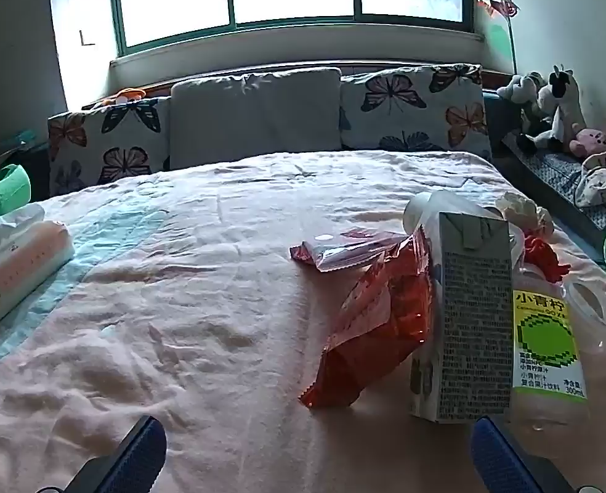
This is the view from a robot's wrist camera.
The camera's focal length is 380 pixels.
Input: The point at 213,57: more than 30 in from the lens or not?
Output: yes
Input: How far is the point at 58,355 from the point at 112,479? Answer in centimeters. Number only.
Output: 27.6
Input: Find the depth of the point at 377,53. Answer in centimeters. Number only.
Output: 184.9
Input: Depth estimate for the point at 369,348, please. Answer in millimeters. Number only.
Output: 195
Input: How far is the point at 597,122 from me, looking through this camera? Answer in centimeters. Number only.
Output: 105.7
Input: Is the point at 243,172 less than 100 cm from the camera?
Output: yes
